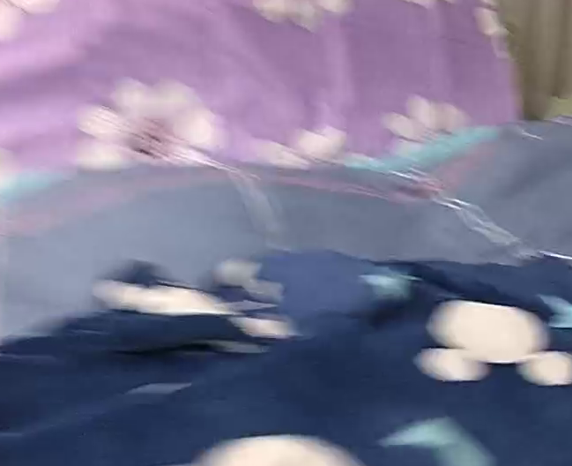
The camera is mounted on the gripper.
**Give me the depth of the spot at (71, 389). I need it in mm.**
231 mm

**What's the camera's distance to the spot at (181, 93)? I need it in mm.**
948 mm

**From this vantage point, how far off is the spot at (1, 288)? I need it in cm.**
43 cm

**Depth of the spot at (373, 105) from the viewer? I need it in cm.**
109 cm

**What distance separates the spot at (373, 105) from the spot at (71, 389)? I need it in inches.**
38 in

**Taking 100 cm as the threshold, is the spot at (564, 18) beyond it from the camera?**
yep

